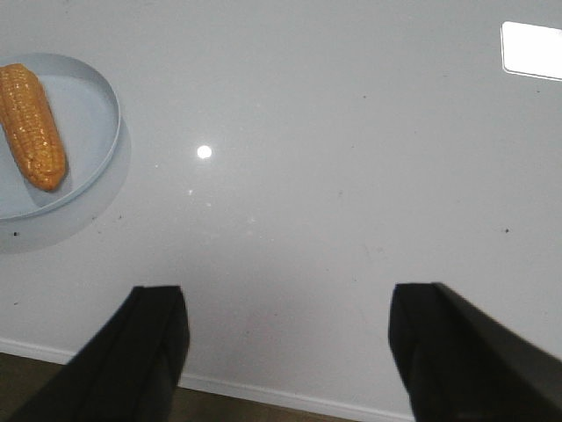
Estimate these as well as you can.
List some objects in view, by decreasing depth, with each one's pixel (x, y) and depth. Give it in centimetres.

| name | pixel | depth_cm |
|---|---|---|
| white rectangular card | [529, 50] | 48.3 |
| light blue plate | [85, 107] | 43.3 |
| yellow corn cob | [27, 121] | 38.1 |

